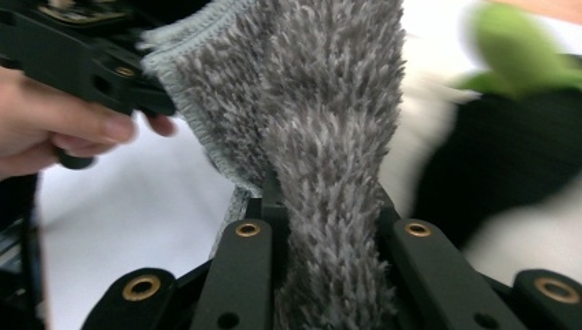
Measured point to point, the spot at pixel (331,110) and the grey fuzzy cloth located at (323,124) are 0.5 cm apart.
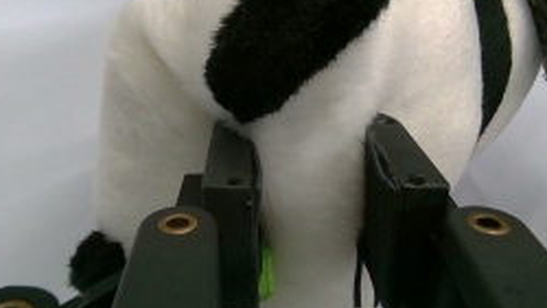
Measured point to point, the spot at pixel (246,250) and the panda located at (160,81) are 4.3 cm apart.
